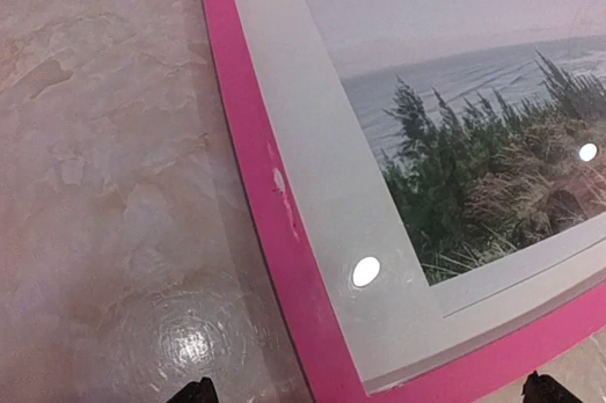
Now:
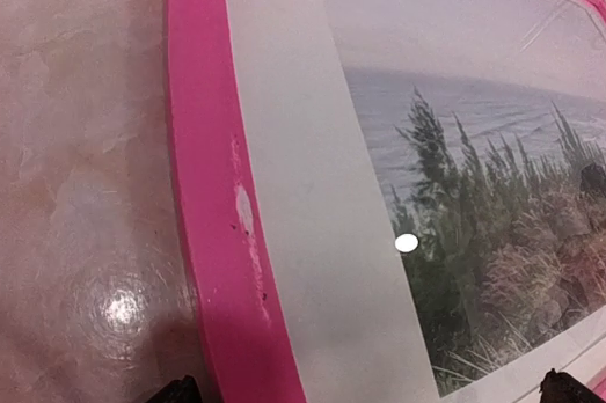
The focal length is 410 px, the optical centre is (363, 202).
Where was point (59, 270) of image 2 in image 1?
[130, 242]
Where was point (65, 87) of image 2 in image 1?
[128, 137]
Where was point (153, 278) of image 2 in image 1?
[187, 244]
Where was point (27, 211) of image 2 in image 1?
[109, 210]
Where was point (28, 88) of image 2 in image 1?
[104, 139]
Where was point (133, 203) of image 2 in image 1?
[175, 202]
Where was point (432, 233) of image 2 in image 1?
moved
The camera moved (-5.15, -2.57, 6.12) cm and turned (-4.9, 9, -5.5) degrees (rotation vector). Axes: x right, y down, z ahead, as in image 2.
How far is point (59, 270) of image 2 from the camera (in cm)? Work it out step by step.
In image 1: (130, 242)
Lens distortion: too large to triangulate
Depth ≈ 9.2 cm
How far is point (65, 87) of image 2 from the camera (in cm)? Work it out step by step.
In image 1: (128, 137)
Lens distortion: too large to triangulate
Depth ≈ 10.7 cm
